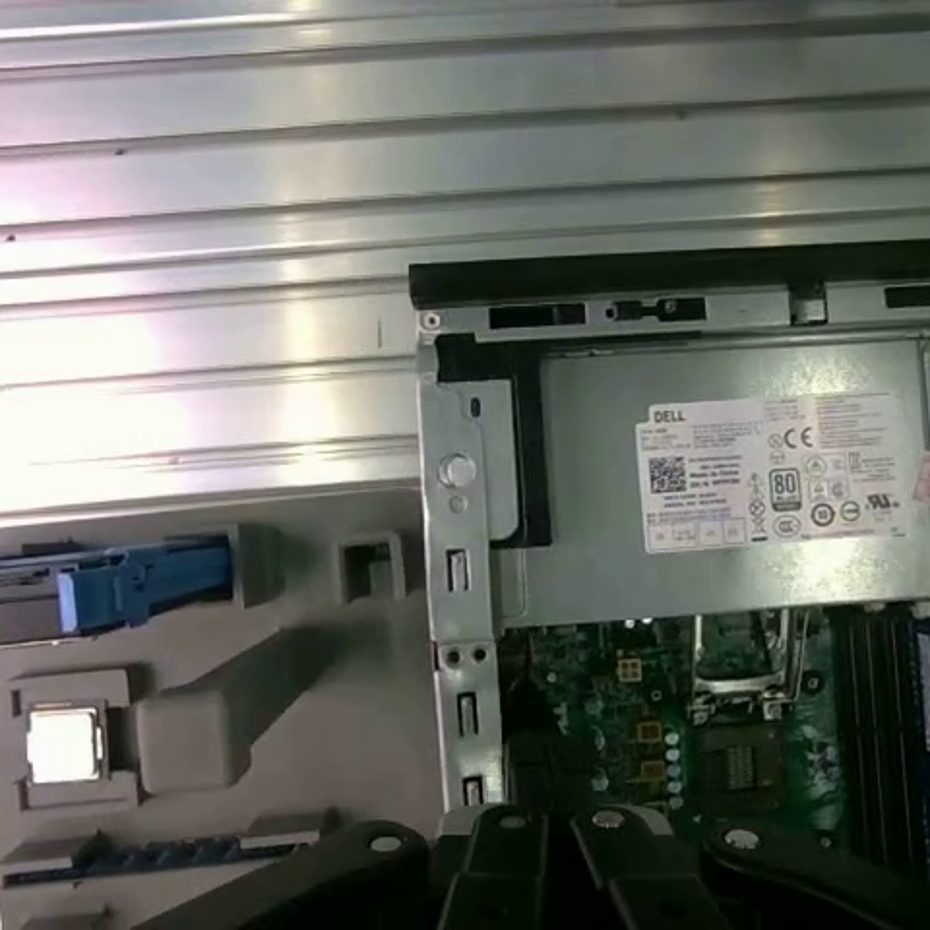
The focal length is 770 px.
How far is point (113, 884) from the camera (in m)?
0.357
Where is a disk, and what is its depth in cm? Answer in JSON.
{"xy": [95, 584], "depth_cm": 21.7}
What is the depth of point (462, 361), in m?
0.210
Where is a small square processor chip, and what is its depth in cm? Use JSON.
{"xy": [68, 746], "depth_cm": 34.9}
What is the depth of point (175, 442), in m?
0.378
